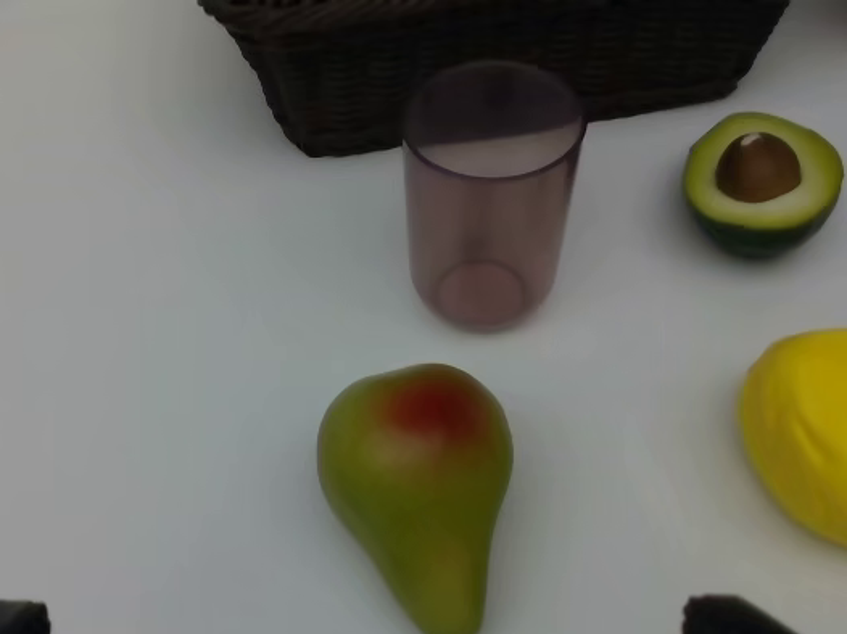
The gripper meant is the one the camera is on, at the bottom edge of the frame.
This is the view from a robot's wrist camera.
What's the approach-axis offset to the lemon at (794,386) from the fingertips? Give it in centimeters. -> 22.1 cm
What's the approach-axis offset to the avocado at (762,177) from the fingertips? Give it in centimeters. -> 31.6 cm
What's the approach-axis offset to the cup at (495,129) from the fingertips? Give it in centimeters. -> 29.9 cm
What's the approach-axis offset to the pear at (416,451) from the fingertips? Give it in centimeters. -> 19.8 cm
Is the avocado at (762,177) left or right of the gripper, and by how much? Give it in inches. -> right 6.9 in
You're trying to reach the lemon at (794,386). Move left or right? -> right
